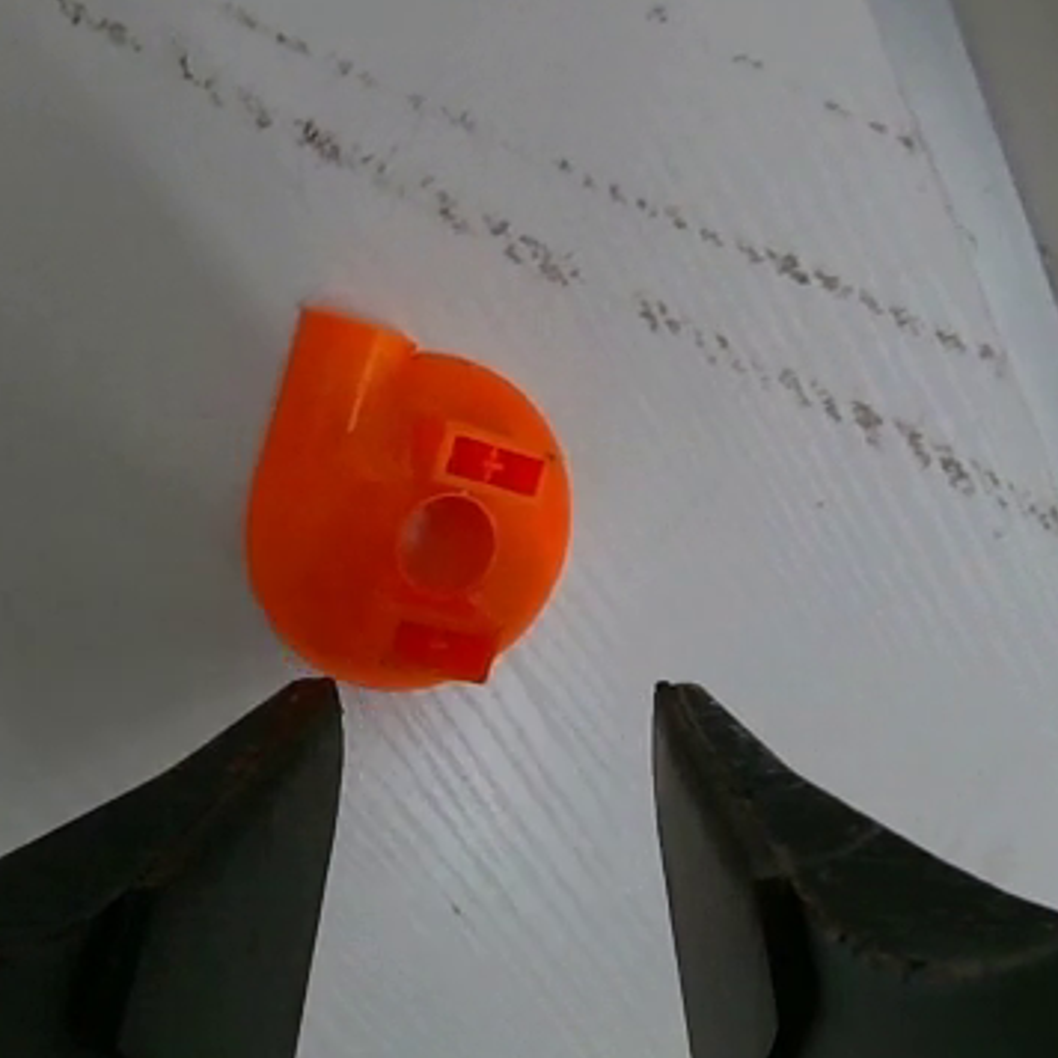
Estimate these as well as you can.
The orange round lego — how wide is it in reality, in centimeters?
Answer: 4.5
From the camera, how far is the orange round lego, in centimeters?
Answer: 14.9
